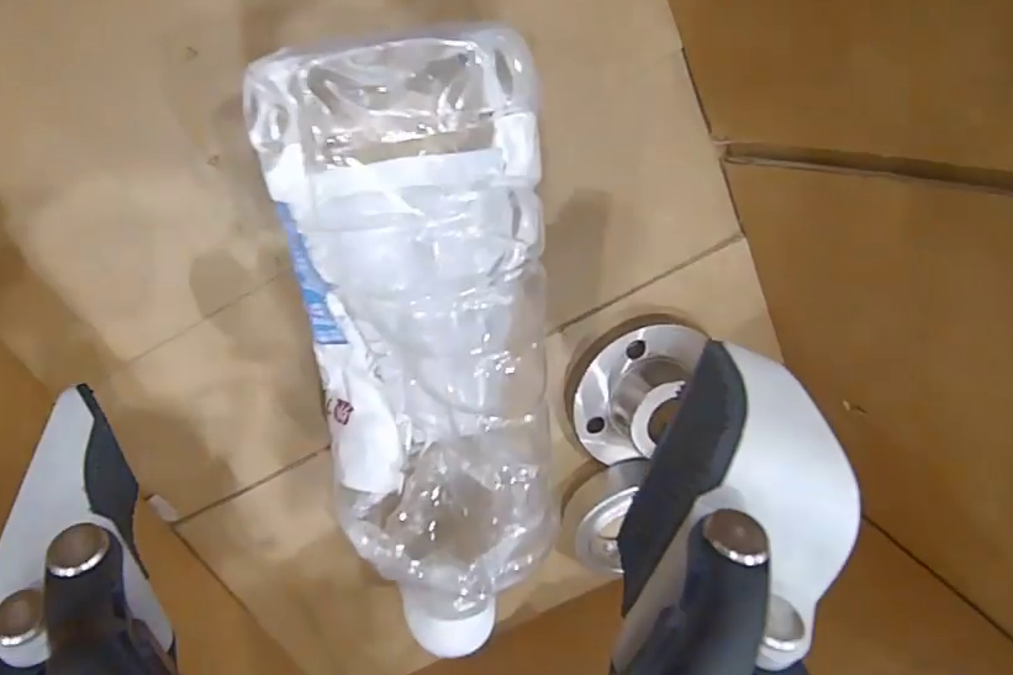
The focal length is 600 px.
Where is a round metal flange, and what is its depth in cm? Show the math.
Location: (629, 379)
Edge pixels: (593, 457), (657, 322)
Span in pixels = sqrt((657 - 593)^2 + (457 - 322)^2) = 149 px
Physical span: about 5.4 cm
Distance from the camera = focal length * physical span / span in pixels = 600 * 5.4 / 149 = 21.7 cm
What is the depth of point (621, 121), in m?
0.182
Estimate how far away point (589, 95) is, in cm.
17.8
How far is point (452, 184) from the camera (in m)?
0.135
